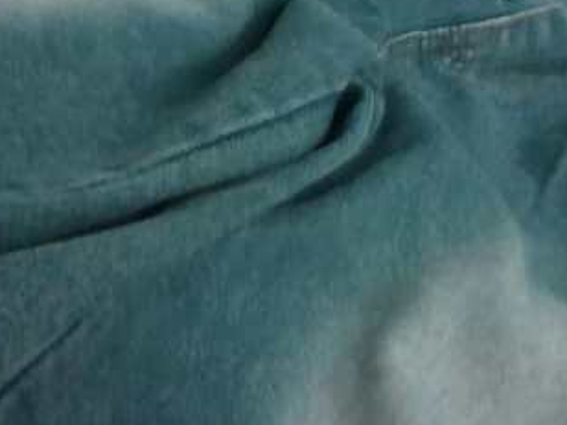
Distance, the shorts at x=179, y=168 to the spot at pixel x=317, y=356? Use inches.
Around 2 inches.
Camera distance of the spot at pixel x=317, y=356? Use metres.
Around 0.27 metres.
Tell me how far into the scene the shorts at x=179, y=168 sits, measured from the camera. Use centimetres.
Around 26 centimetres.
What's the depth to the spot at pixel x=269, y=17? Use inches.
Around 14 inches.
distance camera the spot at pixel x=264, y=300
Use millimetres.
Around 272 millimetres.
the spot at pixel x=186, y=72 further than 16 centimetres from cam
Yes.
